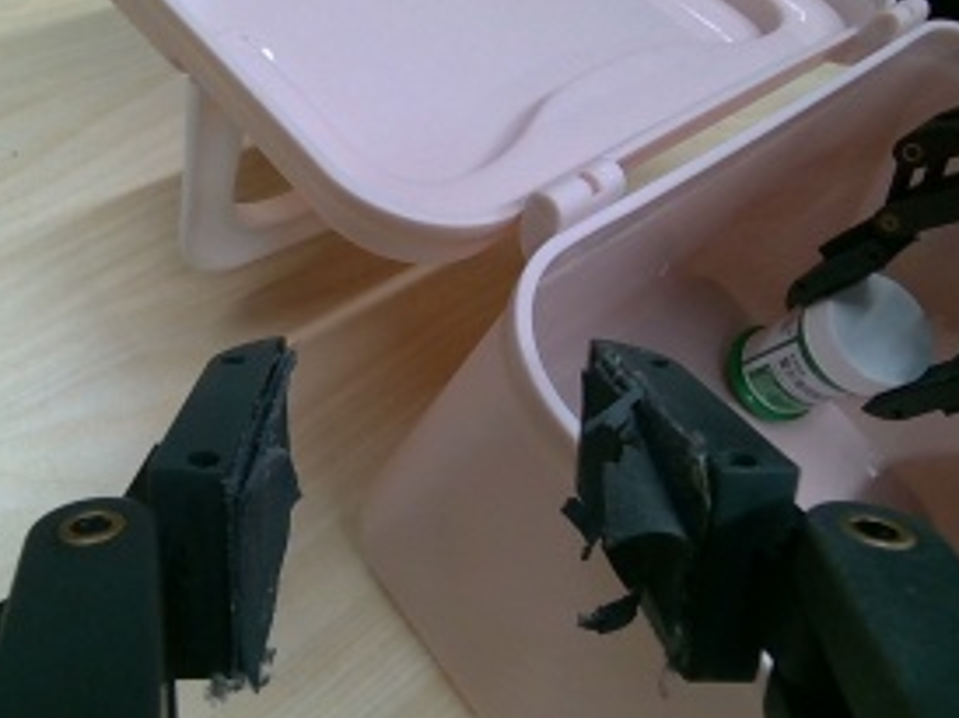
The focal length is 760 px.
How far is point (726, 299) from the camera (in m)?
0.32
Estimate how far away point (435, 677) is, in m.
0.22
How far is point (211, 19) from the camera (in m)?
0.16
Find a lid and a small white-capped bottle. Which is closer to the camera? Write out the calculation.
Lid: pixel (432, 75), depth ≈ 19.9 cm
Small white-capped bottle: pixel (845, 348), depth ≈ 25.0 cm
Comparison: 19.9 < 25.0
Answer: lid
